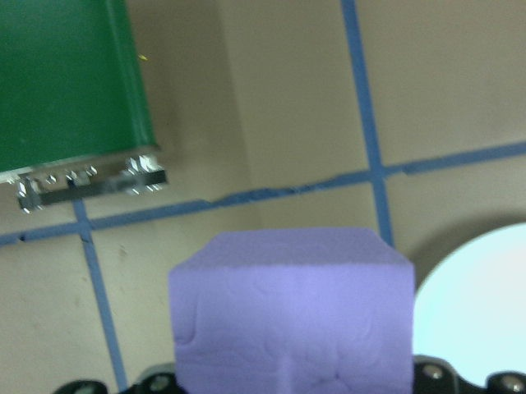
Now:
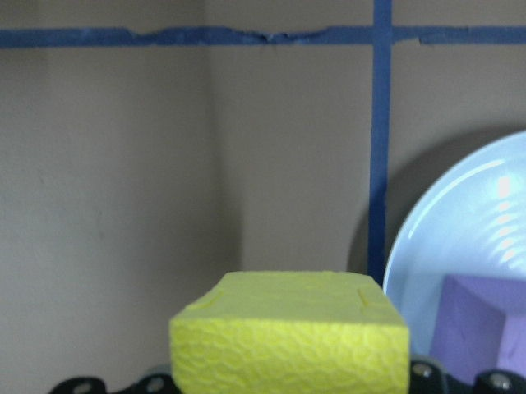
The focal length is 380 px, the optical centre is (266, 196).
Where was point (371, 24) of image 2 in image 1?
[367, 168]
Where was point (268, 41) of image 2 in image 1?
[295, 192]
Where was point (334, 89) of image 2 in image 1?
[348, 216]
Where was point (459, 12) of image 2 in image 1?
[432, 148]
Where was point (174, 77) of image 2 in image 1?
[237, 225]
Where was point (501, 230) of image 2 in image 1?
[494, 300]
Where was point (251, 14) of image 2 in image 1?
[281, 176]
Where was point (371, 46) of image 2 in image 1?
[369, 183]
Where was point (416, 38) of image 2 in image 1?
[402, 172]
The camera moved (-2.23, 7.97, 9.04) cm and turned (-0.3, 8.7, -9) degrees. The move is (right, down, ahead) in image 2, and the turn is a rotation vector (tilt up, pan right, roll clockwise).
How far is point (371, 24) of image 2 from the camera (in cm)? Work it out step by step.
In image 1: (367, 168)
Lens distortion: small
Corrected for the turn = (367, 168) rotated by (0.3, -8.7, 9) degrees = (311, 178)
Disparity in y = 178 − 24 = 154 px
Pixels from centre = 178 − 196 = -18 px
Depth = (focal length × move down − pixels from centre × move ahead) ÷ disparity = (380 × 7.97 − (-18) × 9.04) ÷ 154 = (3028.6 − (-162.72)) ÷ 154 = 3191.32 ÷ 154 = 20.7 cm
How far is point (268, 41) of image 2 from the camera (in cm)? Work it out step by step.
In image 1: (295, 192)
Lens distortion: small
Corrected for the turn = (295, 192) rotated by (0.3, -8.7, 9) degrees = (238, 190)
Disparity in y = 190 − 41 = 149 px
Pixels from centre = 190 − 196 = -6 px
Depth = (focal length × move down − pixels from centre × move ahead) ÷ disparity = (380 × 7.97 − (-6) × 9.04) ÷ 149 = (3028.6 − (-54.24)) ÷ 149 = 3082.84 ÷ 149 = 20.7 cm
